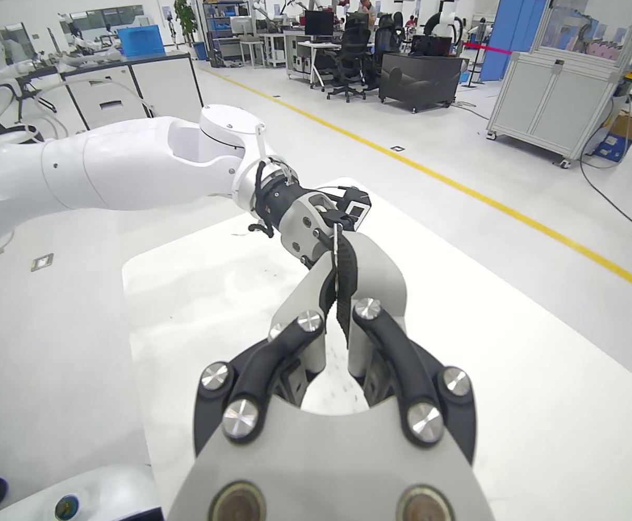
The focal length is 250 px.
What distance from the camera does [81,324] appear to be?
4.360 ft

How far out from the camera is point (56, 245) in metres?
1.804

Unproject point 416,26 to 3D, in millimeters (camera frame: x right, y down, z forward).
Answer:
(1594, -3715, 3555)

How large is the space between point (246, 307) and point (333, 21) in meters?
5.504

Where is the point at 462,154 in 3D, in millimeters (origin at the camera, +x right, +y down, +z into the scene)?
(1560, -1127, 2500)

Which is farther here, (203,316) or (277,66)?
(277,66)

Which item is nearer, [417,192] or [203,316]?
[203,316]

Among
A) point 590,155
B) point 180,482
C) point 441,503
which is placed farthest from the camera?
point 590,155

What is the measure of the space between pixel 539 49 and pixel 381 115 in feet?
6.082

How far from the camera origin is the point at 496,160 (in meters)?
2.383

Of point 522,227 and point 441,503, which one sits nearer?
point 441,503

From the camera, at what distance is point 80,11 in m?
3.924

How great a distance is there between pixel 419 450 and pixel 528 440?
371mm

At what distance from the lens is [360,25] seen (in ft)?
11.530

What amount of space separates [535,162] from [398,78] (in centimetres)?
226.7

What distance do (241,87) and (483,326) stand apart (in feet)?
19.201

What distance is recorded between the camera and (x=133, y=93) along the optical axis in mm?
1827

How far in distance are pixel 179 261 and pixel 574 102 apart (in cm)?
338.1

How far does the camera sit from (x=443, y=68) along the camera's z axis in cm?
321.1

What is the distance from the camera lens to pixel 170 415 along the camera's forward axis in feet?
1.075

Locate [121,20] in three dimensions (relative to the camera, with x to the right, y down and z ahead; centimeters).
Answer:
(-390.4, -476.4, 434.5)

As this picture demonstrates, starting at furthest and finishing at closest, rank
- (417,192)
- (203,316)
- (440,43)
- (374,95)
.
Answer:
(374,95) > (440,43) > (417,192) > (203,316)

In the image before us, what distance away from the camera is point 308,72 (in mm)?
4636
